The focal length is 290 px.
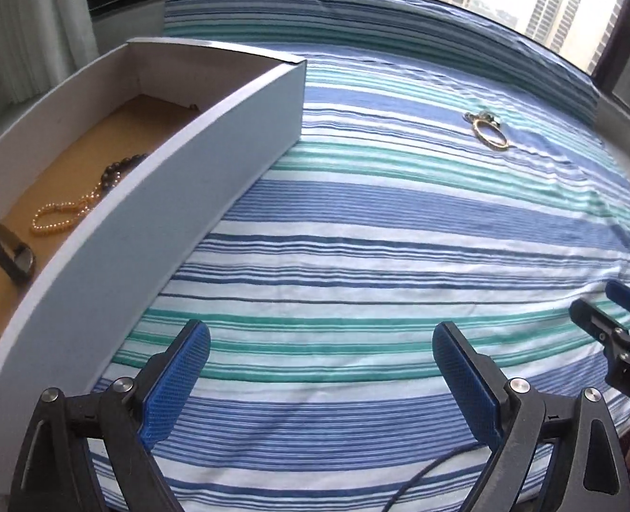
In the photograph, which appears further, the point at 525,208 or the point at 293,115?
the point at 525,208

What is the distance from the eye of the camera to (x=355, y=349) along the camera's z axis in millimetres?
206

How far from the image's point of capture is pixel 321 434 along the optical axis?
17.3 centimetres

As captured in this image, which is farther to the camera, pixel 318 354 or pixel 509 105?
pixel 509 105

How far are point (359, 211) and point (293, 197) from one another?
0.209ft

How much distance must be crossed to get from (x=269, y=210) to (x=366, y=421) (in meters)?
0.194

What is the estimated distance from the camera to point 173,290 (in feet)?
0.704

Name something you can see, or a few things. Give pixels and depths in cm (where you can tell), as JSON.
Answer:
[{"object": "white box", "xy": [142, 194], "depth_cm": 15.1}, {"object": "bangle", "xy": [491, 134]}, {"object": "black watch", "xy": [11, 256]}, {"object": "orange bead strand", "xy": [61, 219]}]

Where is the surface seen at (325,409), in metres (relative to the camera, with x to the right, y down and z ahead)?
(0.007, 0.106, 0.183)

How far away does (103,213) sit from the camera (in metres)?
0.131

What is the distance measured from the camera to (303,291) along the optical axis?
22.5 centimetres

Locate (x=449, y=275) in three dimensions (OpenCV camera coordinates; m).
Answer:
(0.120, 0.019, 0.241)

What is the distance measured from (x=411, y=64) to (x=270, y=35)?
296 mm

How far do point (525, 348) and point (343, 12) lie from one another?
0.638 m

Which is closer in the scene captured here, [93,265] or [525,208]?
[93,265]

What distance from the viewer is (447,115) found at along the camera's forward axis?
0.381m

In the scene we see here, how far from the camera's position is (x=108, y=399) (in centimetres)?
6.0

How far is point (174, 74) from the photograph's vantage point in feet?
0.969
